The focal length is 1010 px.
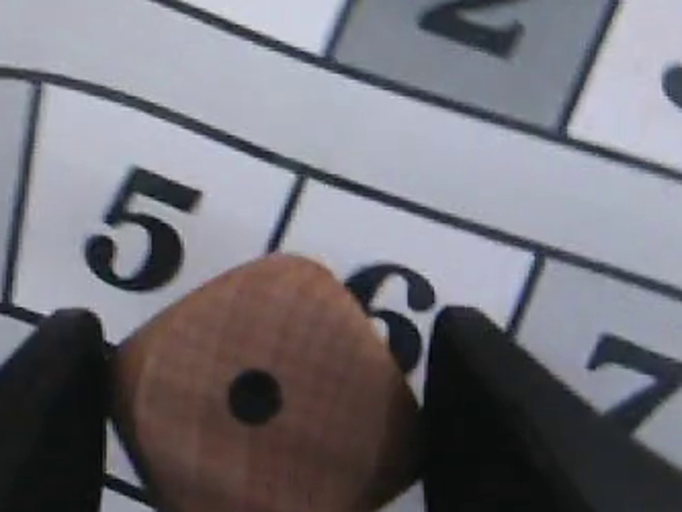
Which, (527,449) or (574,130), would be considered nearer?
(527,449)

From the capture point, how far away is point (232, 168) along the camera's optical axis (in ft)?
0.62

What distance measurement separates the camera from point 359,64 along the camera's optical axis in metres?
0.19

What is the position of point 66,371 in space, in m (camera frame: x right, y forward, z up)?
(-0.026, 0.096, -0.011)

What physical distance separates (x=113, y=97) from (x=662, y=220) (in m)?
0.10

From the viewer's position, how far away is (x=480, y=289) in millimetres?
192

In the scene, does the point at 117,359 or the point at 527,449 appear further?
the point at 117,359

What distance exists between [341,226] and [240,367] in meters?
0.08

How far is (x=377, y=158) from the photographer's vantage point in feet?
0.63

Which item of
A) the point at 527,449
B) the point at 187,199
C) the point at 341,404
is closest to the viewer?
the point at 527,449

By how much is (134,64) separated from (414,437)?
103 millimetres

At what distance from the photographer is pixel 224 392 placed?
0.363 feet

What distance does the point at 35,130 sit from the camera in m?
0.19

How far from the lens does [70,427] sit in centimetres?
9.4

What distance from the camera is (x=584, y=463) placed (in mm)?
85

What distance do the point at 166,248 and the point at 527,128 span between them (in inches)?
2.80

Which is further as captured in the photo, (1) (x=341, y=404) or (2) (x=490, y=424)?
(1) (x=341, y=404)

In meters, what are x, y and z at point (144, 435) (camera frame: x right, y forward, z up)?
(-0.021, 0.110, -0.019)

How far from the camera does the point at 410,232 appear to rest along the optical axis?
191 mm

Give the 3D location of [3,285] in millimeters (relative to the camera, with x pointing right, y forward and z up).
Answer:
(-64, 189, -6)

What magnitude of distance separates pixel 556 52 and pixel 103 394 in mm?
117

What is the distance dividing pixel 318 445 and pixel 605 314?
9.5 centimetres

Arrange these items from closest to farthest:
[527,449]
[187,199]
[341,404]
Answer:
[527,449] → [341,404] → [187,199]
